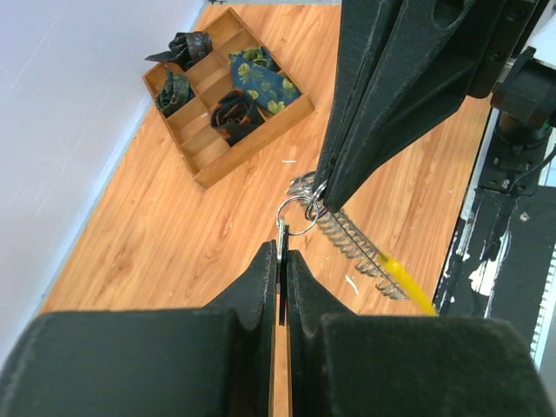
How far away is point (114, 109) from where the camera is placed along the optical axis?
0.77 meters

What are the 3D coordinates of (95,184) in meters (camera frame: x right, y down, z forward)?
(-0.431, -0.062, 0.775)

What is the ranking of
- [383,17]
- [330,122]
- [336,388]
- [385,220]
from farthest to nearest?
[385,220]
[330,122]
[383,17]
[336,388]

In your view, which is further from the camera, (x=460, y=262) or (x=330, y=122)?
(x=460, y=262)

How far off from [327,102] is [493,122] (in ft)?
0.91

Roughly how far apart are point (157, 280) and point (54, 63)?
0.46 meters

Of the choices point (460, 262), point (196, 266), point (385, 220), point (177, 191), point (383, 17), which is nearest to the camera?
point (383, 17)

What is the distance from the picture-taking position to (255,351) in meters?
0.05

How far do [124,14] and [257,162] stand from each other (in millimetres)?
454

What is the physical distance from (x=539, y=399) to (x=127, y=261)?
732mm

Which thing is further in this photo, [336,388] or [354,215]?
[354,215]

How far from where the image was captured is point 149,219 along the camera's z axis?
0.69 metres

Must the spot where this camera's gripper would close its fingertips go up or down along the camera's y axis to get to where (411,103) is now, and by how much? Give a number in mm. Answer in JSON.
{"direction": "up", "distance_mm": 60}

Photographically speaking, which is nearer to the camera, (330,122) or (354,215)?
(330,122)

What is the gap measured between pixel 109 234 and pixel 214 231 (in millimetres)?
257

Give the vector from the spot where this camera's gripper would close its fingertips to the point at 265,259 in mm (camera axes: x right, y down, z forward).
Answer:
(-6, -1, -27)

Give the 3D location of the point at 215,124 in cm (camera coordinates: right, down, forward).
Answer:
(-12.3, -15.6, 60.9)

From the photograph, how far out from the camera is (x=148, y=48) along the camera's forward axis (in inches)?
31.46

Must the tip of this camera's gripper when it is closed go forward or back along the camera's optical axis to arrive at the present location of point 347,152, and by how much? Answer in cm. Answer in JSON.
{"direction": "back", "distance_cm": 2.0}

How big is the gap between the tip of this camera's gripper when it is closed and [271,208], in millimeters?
456

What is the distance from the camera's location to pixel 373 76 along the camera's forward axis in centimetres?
11.6

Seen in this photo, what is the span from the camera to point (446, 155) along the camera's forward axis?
0.53 m

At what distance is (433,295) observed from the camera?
0.47 m

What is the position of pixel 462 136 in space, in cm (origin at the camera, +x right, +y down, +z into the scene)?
(28.2, -11.8, 52.9)

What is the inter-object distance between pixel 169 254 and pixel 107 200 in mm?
236

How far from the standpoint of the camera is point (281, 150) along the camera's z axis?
2.095 feet

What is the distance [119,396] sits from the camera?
0.03 m
